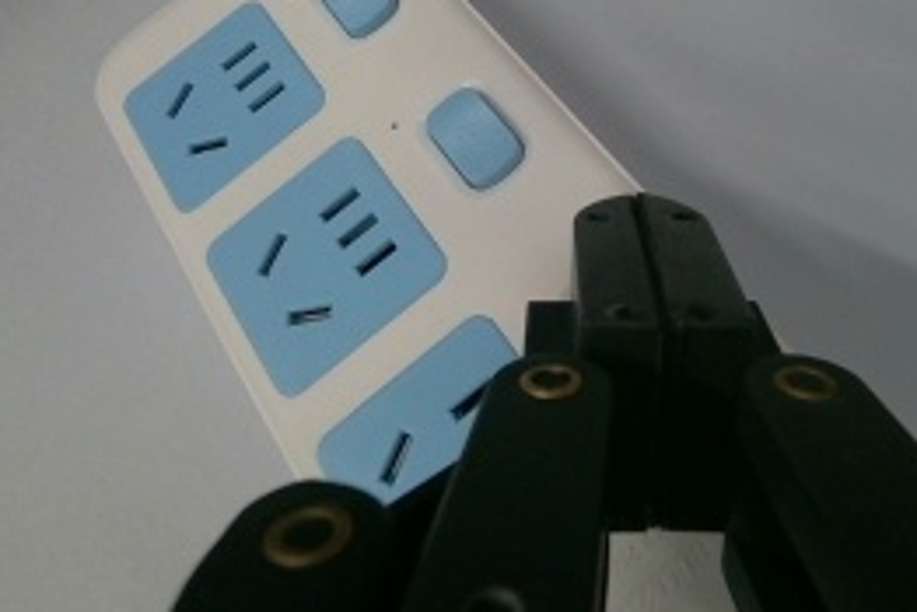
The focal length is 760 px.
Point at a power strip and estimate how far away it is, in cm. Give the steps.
Pixel: (369, 166)
Edge pixels: (212, 319), (507, 45)
Size in the image = √((507 − 212)² + (319 − 45)²) = 403 px
Real size ≈ 6.9 cm
Depth = focal length × real size ÷ size in the image = 760 × 6.9 ÷ 403 = 13.0 cm
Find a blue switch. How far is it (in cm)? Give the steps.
Pixel: (477, 141)
Edge pixels: (448, 161), (501, 116)
Size in the image = √((501 − 448)² + (161 − 116)²) = 70 px
Real size ≈ 1.2 cm
Depth = focal length × real size ÷ size in the image = 760 × 1.2 ÷ 70 = 13.0 cm
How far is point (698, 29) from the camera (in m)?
0.160
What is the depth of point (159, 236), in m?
0.171
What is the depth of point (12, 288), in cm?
17.6
